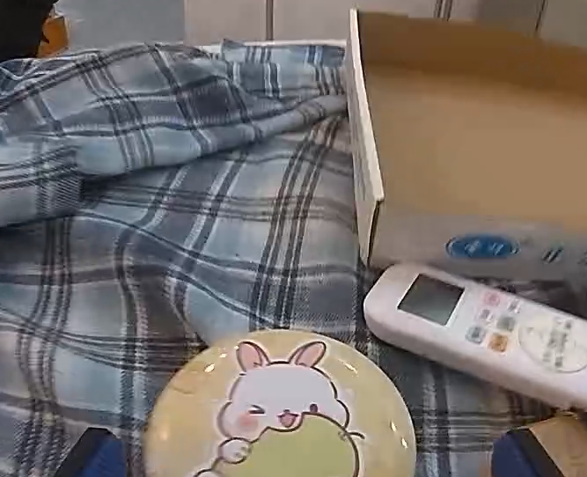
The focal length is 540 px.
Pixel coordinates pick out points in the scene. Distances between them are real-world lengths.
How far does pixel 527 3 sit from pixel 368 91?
1224 millimetres

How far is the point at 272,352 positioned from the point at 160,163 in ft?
0.525

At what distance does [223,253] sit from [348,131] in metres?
0.116

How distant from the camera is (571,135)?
315 mm

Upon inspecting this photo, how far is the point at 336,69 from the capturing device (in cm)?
35.0

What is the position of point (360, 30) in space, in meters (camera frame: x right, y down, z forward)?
(0.042, -0.135, 0.330)

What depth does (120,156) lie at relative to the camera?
259 mm

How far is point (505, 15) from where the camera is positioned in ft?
4.609

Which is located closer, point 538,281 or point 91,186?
point 538,281

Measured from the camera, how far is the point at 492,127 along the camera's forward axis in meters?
0.312

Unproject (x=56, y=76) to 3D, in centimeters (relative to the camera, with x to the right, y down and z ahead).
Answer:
(-13.7, -9.7, 28.5)

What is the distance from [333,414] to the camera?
128 mm

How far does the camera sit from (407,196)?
0.866 ft

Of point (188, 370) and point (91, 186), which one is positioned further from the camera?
point (91, 186)

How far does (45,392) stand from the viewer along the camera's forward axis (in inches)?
6.82

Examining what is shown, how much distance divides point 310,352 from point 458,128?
0.213 meters

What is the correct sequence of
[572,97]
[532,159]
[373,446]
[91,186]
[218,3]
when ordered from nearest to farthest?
[373,446] < [91,186] < [532,159] < [572,97] < [218,3]

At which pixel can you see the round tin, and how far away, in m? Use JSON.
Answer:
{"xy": [278, 454], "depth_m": 0.120}
